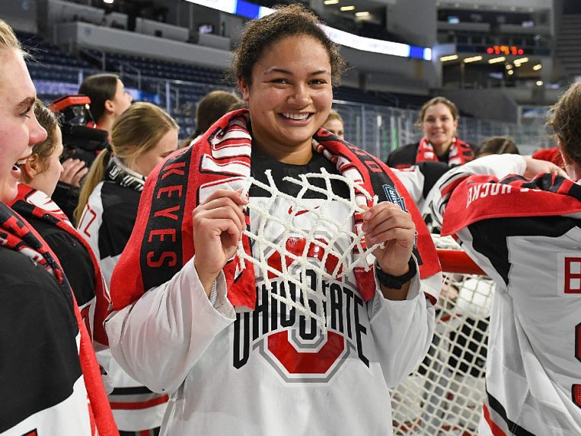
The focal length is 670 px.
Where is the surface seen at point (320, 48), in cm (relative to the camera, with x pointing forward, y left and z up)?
(138, -6, 35)

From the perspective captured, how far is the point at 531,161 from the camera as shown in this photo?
188 centimetres

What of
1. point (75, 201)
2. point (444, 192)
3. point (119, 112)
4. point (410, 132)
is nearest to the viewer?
point (444, 192)

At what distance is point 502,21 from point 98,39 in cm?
1485

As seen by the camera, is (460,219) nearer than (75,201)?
Yes

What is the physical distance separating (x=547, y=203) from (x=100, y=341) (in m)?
1.08

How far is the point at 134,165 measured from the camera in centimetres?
236

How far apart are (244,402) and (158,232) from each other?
34 cm

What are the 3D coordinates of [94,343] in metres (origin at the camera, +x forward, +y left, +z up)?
(1.61, 0.47, -0.30)

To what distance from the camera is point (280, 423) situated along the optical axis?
3.92 feet

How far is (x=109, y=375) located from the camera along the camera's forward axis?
6.68 feet

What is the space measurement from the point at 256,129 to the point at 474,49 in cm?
2178

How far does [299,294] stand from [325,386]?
175mm

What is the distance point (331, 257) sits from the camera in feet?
4.35

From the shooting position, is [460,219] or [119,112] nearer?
[460,219]

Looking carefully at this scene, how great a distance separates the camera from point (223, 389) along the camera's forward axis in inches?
47.4

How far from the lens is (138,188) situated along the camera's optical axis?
88.9 inches

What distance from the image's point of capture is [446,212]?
5.62ft

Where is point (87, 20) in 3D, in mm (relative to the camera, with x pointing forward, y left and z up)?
(13386, 4087, 3972)

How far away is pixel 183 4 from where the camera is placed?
15.6m

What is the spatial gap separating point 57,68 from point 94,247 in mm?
9034

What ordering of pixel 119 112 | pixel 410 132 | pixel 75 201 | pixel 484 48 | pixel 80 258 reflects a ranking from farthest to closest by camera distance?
1. pixel 484 48
2. pixel 410 132
3. pixel 119 112
4. pixel 75 201
5. pixel 80 258

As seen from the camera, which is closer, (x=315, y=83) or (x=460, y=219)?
(x=315, y=83)
